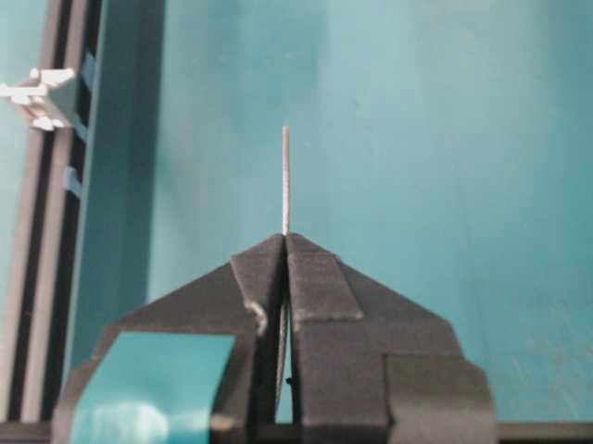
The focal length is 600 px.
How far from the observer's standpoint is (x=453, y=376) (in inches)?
3.11

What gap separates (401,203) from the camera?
291mm

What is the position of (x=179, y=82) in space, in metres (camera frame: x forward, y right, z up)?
(0.315, -0.059, 0.078)

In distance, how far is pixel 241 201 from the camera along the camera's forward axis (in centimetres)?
29.3

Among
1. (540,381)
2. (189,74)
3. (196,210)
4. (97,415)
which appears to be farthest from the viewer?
(189,74)

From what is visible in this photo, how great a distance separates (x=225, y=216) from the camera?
0.953 feet

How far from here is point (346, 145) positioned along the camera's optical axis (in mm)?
302

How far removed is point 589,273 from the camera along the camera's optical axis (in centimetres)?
27.7

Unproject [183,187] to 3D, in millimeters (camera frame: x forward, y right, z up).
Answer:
(296, -53, 21)

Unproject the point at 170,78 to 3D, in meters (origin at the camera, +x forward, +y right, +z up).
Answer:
(0.316, -0.064, 0.080)

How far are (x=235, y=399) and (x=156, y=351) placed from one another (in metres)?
0.013

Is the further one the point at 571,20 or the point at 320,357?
the point at 571,20

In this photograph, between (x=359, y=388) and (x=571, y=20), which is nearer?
(x=359, y=388)

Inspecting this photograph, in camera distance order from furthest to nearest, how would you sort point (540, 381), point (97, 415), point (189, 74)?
point (189, 74), point (540, 381), point (97, 415)

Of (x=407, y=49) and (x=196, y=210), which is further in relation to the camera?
(x=407, y=49)

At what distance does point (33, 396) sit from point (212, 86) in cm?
17.3

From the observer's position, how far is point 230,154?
0.301 m

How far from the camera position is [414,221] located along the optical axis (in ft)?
0.943

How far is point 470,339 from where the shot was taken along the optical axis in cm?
26.8

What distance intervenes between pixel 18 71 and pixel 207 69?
0.101 metres

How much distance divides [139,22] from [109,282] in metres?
0.146

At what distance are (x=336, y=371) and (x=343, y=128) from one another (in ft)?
0.776

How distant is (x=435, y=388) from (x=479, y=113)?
25.3 cm
